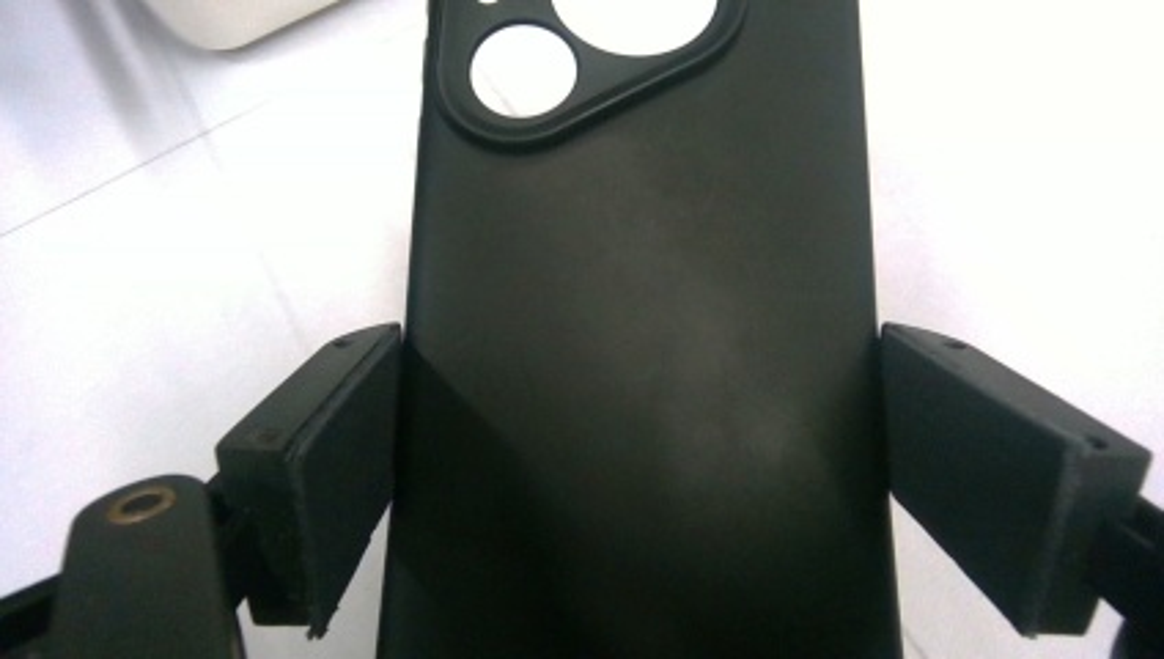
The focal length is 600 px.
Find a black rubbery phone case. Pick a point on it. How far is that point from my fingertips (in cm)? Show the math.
Where the fingertips would meet: pixel (627, 375), depth ≈ 11.2 cm
Black rubbery phone case: pixel (641, 512), depth ≈ 7.9 cm
Ahead = object depth - fingertip depth = 7.9 - 11.2 = -3.3 cm
Right of the fingertips ≈ -0.1 cm
Down from the fingertips ≈ 1.6 cm
Total distance = sqrt(ahead^2 + right^2 + down^2) = sqrt((-3.3)^2 + (-0.1)^2 + 1.6^2) = 3.7 cm
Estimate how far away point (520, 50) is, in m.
0.208
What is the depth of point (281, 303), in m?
0.179
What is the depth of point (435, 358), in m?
0.084
